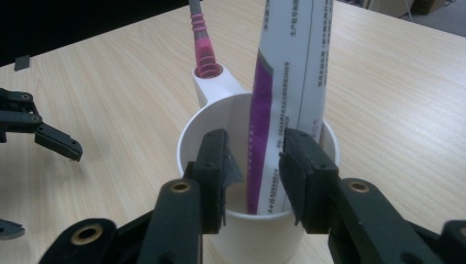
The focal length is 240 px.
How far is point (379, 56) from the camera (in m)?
0.33
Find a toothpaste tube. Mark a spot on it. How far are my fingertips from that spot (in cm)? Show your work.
Where the fingertips would meet: pixel (251, 145), depth ≈ 11.2 cm
Toothpaste tube: pixel (290, 78), depth ≈ 10.7 cm
Forward = object depth - fingertip depth = 10.7 - 11.2 = -0.5 cm
Right of the fingertips ≈ 1.7 cm
Down from the fingertips ≈ -3.0 cm
Total distance = sqrt(forward^2 + right^2 + down^2) = sqrt((-0.5)^2 + 1.7^2 + (-3.0)^2) = 3.5 cm
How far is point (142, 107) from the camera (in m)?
0.29
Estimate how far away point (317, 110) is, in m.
0.11
